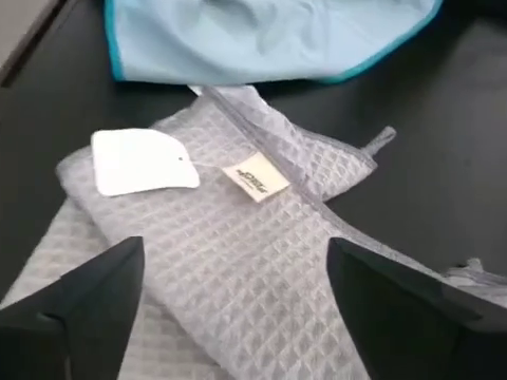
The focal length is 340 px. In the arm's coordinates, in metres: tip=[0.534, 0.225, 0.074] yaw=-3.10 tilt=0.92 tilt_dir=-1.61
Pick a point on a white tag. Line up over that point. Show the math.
White tag: at (143, 164)
Going straight down, the gripper lands at: (221, 286)
Gap right in the image ≈ -0.038 m
Gap up in the image ≈ 0.057 m
Image right, in the arm's axes = (cos(yaw), sin(yaw)) = (cos(-3.10), sin(-3.10)) = (-0.999, -0.042)
Image up, in the arm's axes = (-sin(yaw), cos(yaw)) = (0.042, -0.999)
Move = gap right × image right + gap up × image up = -0.038 × (-0.999, -0.042) + 0.057 × (0.042, -0.999) = (0.040, -0.055) m
Goal = tip + move = (0.534, 0.225) + (0.040, -0.055) = (0.574, 0.170) m
Distance to move = √(0.040² + (-0.055)²) = 0.068 m
Lined up to begin with (within 0.02 m)? 0.068 ≥ 0.02, so no
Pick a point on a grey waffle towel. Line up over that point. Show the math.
Grey waffle towel: at (225, 263)
Going straight down, the gripper lands at: (221, 286)
Gap right in the image ≈ 0.001 m
Gap up in the image ≈ 0.010 m
Image right, in the arm's axes = (cos(yaw), sin(yaw)) = (cos(-3.10), sin(-3.10)) = (-0.999, -0.042)
Image up, in the arm's axes = (-sin(yaw), cos(yaw)) = (0.042, -0.999)
Move = gap right × image right + gap up × image up = 0.001 × (-0.999, -0.042) + 0.010 × (0.042, -0.999) = (-0.001, -0.010) m
Goal = tip + move = (0.534, 0.225) + (-0.001, -0.010) = (0.533, 0.215) m
Distance to move = √((-0.001)² + (-0.010)²) = 0.010 m
Lined up to begin with (within 0.02 m)? 0.010 < 0.02, so yes
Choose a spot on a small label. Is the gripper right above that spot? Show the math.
Small label: at (250, 176)
Going straight down, the gripper lands at: (221, 286)
Gap right in the image ≈ 0.016 m
Gap up in the image ≈ 0.056 m
Image right, in the arm's axes = (cos(yaw), sin(yaw)) = (cos(-3.10), sin(-3.10)) = (-0.999, -0.042)
Image up, in the arm's axes = (-sin(yaw), cos(yaw)) = (0.042, -0.999)
Move = gap right × image right + gap up × image up = 0.016 × (-0.999, -0.042) + 0.056 × (0.042, -0.999) = (-0.014, -0.057) m
Goal = tip + move = (0.534, 0.225) + (-0.014, -0.057) = (0.520, 0.168) m
Distance to move = √((-0.014)² + (-0.057)²) = 0.059 m
Lined up (within 0.02 m)? 0.059 ≥ 0.02, so no
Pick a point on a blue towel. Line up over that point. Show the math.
Blue towel: at (273, 38)
Going straight down, the gripper lands at: (221, 286)
Gap right in the image ≈ 0.044 m
Gap up in the image ≈ 0.188 m
Image right, in the arm's axes = (cos(yaw), sin(yaw)) = (cos(-3.10), sin(-3.10)) = (-0.999, -0.042)
Image up, in the arm's axes = (-sin(yaw), cos(yaw)) = (0.042, -0.999)
Move = gap right × image right + gap up × image up = 0.044 × (-0.999, -0.042) + 0.188 × (0.042, -0.999) = (-0.036, -0.190) m
Goal = tip + move = (0.534, 0.225) + (-0.036, -0.190) = (0.498, 0.035) m
Distance to move = √((-0.036)² + (-0.190)²) = 0.193 m
Lined up to begin with (within 0.02 m)? 0.193 ≥ 0.02, so no
